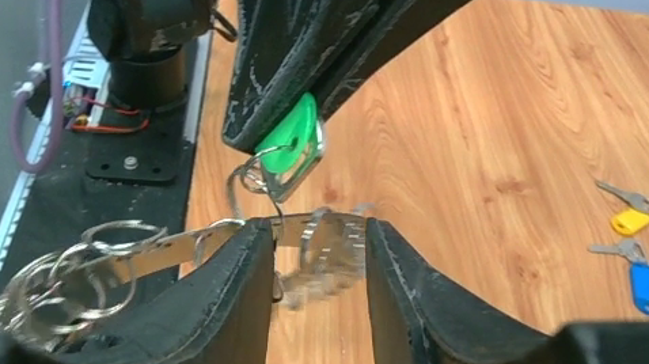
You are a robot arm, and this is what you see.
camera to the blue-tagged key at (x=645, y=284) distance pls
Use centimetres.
47.6

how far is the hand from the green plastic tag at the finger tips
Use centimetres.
2.8

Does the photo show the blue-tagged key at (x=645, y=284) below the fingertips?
yes

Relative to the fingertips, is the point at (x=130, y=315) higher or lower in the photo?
lower

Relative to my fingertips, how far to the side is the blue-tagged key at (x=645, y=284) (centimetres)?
right: 26.8

